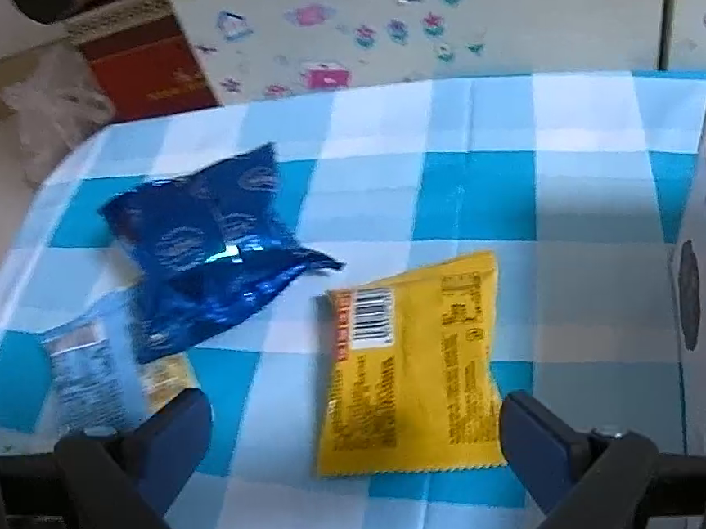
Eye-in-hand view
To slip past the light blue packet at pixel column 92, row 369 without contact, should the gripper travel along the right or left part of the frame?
right
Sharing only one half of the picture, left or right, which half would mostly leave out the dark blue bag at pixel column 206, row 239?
right
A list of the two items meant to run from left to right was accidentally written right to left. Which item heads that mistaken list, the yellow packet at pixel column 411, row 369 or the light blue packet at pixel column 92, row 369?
the yellow packet
